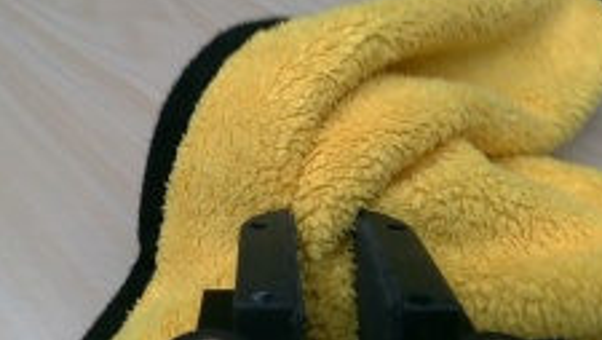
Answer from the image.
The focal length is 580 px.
- extra depth of the spot at pixel (6, 70) over the spot at pixel (28, 172): 0.04 m
- camera range to the spot at pixel (359, 183): 0.11 m
- the spot at pixel (565, 194) z distance from camera: 0.13 m
- the spot at pixel (250, 178) range from camera: 0.12 m
